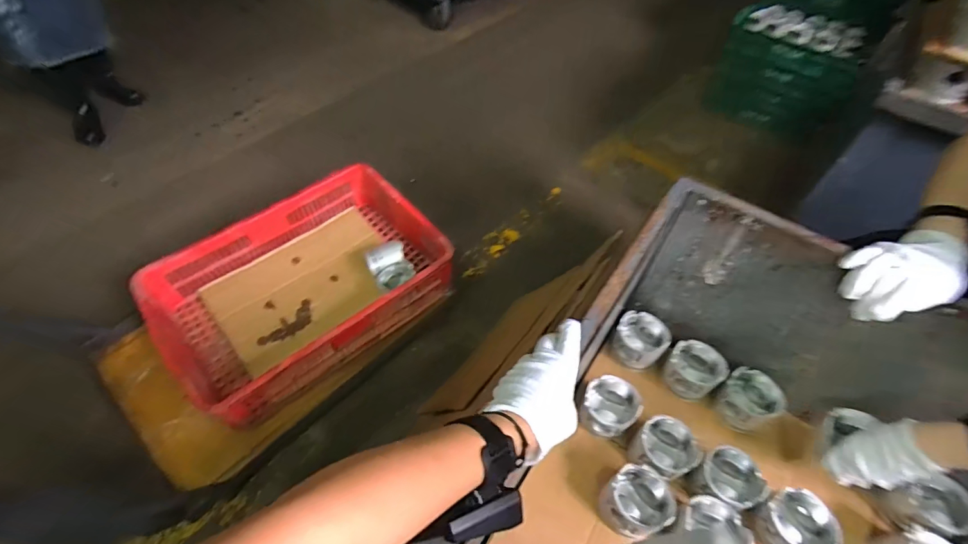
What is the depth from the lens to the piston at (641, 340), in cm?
88.2
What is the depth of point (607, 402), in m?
0.764
